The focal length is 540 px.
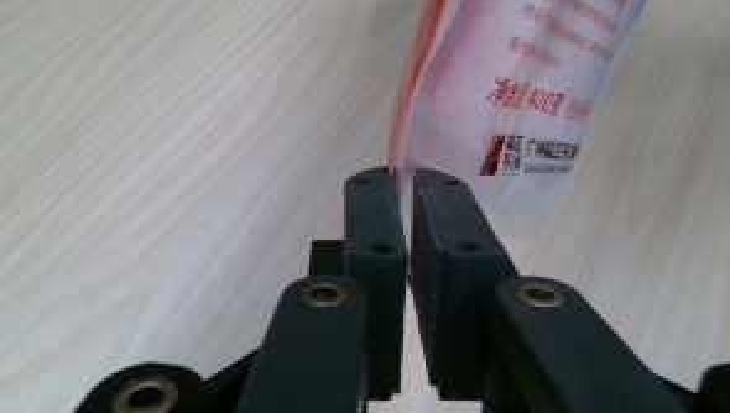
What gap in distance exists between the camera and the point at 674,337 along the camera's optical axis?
24.3 centimetres

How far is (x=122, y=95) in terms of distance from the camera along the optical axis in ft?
0.928

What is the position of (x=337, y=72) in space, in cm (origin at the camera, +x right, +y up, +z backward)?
(-1.5, 7.6, -30.8)

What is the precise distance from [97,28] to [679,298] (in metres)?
0.340

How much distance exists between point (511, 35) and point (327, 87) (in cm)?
17.9

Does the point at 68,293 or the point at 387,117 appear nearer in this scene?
the point at 68,293

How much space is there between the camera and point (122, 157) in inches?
10.33

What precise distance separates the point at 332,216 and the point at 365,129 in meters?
0.057

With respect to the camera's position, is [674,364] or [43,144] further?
[43,144]

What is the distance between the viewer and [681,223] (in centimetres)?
27.8

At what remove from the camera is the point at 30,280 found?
8.84 inches

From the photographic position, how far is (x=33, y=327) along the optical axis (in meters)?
0.215

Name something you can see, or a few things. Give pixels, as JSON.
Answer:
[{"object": "pouch", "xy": [548, 30]}]

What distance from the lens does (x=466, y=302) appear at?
8.1 cm

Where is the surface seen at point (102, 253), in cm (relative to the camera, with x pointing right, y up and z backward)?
(-11.5, -2.1, -23.4)

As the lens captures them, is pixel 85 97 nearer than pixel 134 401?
No

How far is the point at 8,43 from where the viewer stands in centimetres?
29.4

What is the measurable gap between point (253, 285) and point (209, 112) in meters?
0.102
